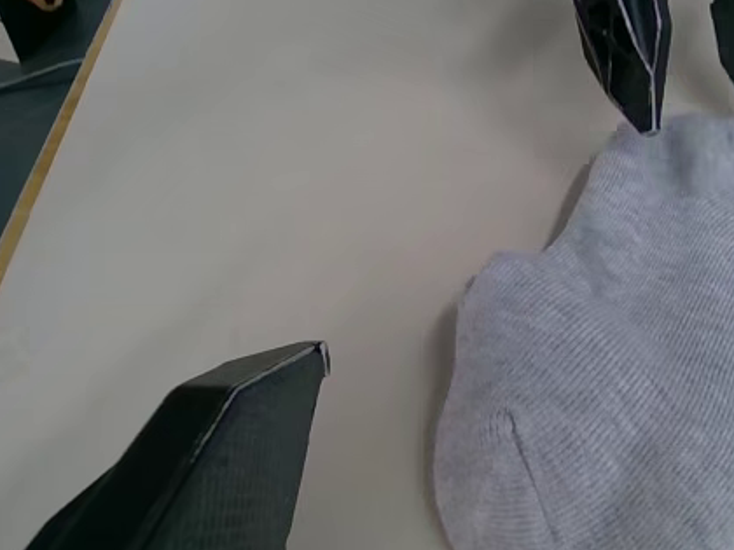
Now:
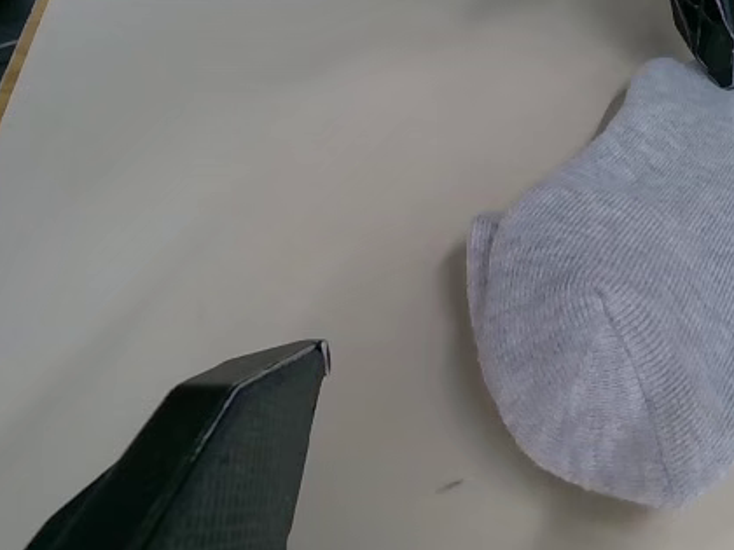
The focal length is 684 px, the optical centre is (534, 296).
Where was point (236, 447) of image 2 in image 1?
on the gripper
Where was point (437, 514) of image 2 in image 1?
out of view
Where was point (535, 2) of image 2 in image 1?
[546, 66]
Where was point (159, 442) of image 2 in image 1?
on the gripper
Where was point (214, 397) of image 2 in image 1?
on the gripper
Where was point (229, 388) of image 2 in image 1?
on the gripper
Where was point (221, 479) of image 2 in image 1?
on the gripper
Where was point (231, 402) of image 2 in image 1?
on the gripper
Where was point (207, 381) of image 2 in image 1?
on the gripper
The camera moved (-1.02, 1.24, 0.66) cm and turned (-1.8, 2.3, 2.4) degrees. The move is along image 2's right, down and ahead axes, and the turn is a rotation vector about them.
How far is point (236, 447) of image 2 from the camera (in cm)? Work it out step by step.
Match in image 1: it moves with the camera, so can't triangulate
Depth by eye ≈ 7.1 cm
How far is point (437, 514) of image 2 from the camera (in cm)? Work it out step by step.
Match in image 1: out of view, so can't triangulate
Depth by eye ≈ 12.6 cm
